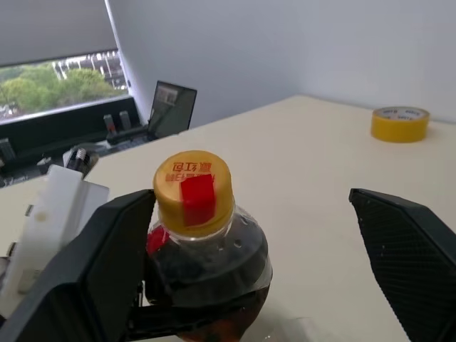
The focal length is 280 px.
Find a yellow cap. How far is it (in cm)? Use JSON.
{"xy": [195, 204], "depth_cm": 9.2}
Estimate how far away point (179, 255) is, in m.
0.11
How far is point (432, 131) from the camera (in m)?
0.50
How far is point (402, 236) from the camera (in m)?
0.07
